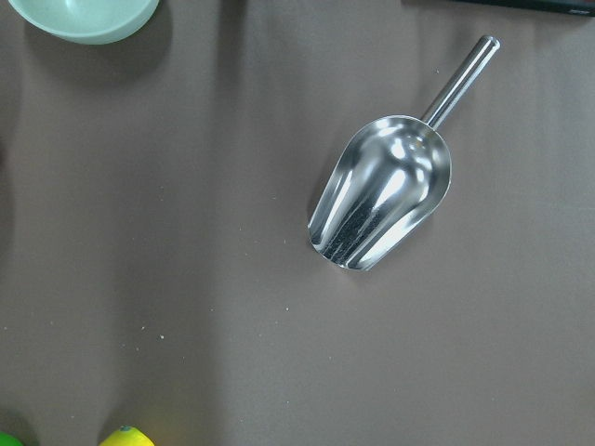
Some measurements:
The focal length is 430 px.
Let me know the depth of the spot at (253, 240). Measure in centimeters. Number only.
40.4
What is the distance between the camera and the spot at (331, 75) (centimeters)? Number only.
41.4
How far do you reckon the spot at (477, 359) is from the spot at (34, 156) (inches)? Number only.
18.0
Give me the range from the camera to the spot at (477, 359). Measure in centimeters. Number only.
41.4
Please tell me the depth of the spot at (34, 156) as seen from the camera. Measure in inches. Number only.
15.5
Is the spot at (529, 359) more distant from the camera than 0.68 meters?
No.
